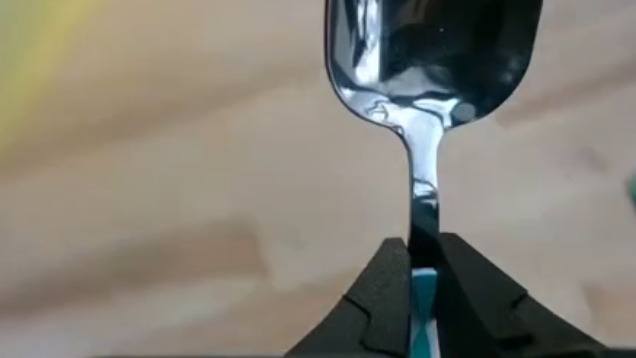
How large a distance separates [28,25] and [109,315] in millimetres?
133

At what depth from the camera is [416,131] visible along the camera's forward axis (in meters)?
0.104

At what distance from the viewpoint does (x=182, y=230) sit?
22.9 cm

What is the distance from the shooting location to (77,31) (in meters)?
0.242

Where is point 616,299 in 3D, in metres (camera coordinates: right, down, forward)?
(0.146, 0.059, 0.215)

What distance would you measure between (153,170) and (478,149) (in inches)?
6.17

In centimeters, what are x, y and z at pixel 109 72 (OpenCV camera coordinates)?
(-9.9, -5.2, 23.9)

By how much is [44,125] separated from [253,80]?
10.0 cm

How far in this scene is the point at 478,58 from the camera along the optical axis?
0.337 ft

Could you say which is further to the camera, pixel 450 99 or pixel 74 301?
pixel 74 301

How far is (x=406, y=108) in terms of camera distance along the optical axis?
10.4 cm

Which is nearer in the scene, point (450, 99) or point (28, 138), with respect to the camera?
point (450, 99)

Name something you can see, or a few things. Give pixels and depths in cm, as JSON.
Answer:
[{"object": "shiny steel spoon", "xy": [435, 15], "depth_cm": 10.2}]

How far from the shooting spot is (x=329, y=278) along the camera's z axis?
22.3cm

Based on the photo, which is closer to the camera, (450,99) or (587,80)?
(450,99)

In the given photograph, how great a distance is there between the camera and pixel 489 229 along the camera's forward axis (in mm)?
222

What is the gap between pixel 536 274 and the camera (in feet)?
0.716
